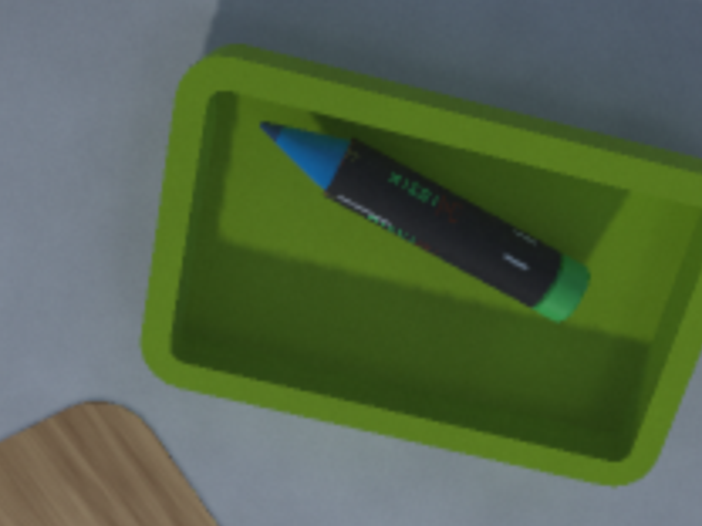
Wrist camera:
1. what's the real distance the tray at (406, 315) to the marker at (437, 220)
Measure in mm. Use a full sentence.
The 3D distance between the tray at (406, 315) and the marker at (437, 220) comes to 35 mm.
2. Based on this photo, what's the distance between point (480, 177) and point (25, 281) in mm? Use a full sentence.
Point (480, 177) and point (25, 281) are 124 mm apart.
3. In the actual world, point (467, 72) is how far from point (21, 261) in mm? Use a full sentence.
As the crow flies, point (467, 72) to point (21, 261) is 126 mm.
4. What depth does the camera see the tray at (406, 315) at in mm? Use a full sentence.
In camera coordinates, the tray at (406, 315) has a depth of 284 mm.
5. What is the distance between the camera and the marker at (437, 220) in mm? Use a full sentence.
The distance between the lens and the marker at (437, 220) is 260 mm.
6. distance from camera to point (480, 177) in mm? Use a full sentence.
By my estimate, point (480, 177) is 271 mm from the camera.
